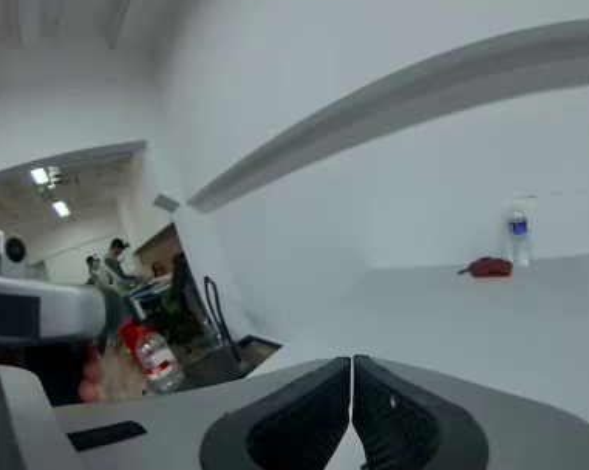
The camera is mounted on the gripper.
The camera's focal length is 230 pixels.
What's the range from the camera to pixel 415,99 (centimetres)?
67 centimetres.
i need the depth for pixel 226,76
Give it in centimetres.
109 centimetres.
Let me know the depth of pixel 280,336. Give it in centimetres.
172 centimetres.
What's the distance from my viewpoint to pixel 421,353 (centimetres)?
43 centimetres.
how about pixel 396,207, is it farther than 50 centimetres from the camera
Yes.
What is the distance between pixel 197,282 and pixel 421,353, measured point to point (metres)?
1.95 metres.
